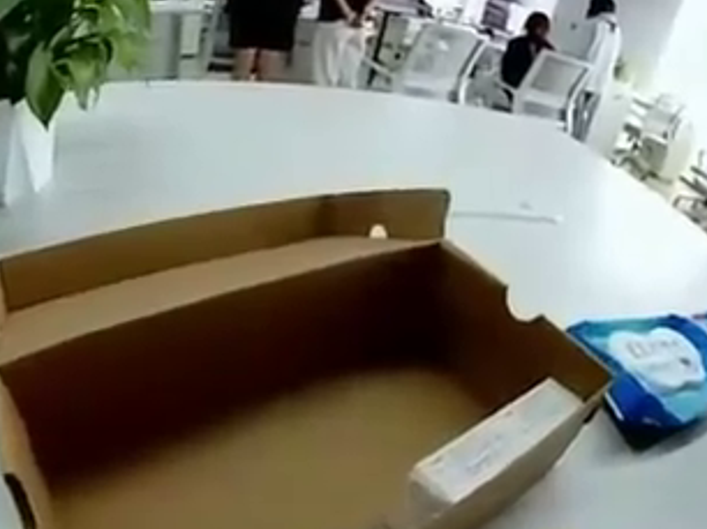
farther from lens, the surface at <100, 45> or the surface at <356, 93> = surface at <356, 93>
d_depth(the surface at <423, 35>, the surface at <278, 356>) (centimeters) = 216.6
range to the surface at <400, 456> (centimeters) = 27.8
the surface at <456, 42> z distance from camera (centimeters) = 252.4
the surface at <601, 331> z-depth (centimeters) = 36.7
the surface at <456, 42> to the surface at <400, 456> straight line (centimeters) = 268.8
distance from the surface at <423, 35> to the surface at <278, 356> (centimeters) = 256.8
